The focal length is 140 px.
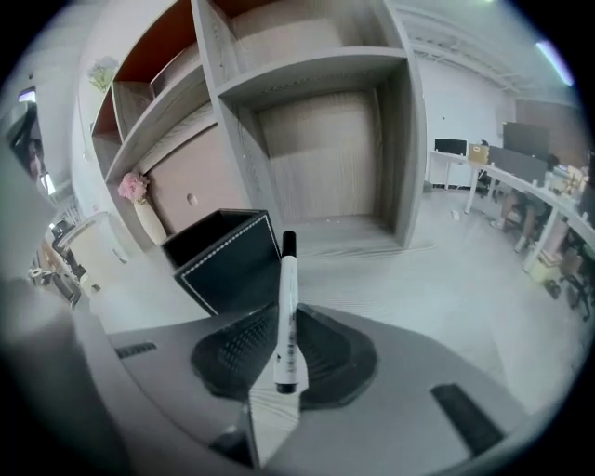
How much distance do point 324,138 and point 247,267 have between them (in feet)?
0.918

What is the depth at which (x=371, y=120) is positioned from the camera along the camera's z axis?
20.4 cm

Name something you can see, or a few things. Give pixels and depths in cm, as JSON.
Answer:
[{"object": "black box", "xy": [226, 258], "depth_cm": 9.3}, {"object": "black cap", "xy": [289, 244], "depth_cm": 14.1}]

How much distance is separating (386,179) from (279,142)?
0.235m

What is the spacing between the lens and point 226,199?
0.378 m

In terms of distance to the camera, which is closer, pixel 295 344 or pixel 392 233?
pixel 295 344

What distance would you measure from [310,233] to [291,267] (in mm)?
176

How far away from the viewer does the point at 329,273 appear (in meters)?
0.195

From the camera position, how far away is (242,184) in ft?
0.662

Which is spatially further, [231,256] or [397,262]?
[397,262]

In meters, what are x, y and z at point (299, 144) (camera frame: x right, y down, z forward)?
(0.014, -0.193, 0.261)

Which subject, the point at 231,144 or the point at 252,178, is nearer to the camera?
the point at 231,144

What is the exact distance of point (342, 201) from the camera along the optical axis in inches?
12.37

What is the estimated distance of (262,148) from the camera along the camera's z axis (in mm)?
263

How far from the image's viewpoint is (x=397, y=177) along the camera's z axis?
0.198 m

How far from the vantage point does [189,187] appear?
1.232ft

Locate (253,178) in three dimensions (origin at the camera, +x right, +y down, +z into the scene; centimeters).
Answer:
(-6.9, -10.2, 23.0)

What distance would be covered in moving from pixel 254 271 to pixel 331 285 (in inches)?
4.31
